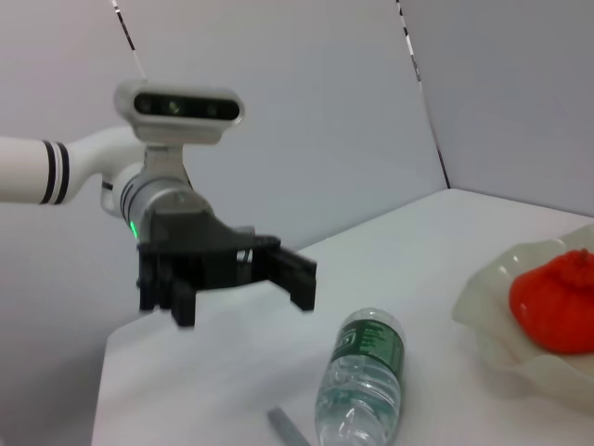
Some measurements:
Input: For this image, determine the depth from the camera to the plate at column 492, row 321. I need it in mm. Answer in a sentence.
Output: The camera is separated from the plate at column 492, row 321 by 456 mm.
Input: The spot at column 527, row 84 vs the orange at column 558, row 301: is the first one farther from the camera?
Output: yes
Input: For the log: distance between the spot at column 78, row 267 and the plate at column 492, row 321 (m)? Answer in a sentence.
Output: The vector from the spot at column 78, row 267 to the plate at column 492, row 321 has a length of 0.603 m.
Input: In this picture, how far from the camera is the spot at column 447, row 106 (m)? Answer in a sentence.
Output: The distance between the lens and the spot at column 447, row 106 is 0.854 m.
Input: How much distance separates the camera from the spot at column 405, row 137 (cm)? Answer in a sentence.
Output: The spot at column 405, row 137 is at a depth of 91.5 cm.
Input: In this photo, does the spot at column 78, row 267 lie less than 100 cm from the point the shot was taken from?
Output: yes
